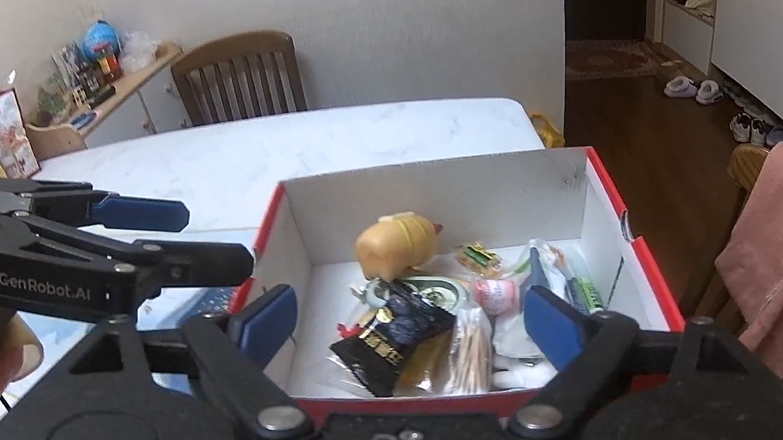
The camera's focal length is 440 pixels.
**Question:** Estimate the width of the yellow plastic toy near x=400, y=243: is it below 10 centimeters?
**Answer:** yes

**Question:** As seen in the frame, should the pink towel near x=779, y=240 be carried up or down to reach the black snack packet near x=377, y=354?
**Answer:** down

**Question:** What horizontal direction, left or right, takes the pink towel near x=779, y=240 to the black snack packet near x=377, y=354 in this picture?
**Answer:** left

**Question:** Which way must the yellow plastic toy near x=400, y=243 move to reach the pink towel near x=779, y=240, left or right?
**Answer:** right

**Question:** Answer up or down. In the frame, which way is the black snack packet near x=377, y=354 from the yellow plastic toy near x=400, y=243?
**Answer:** down

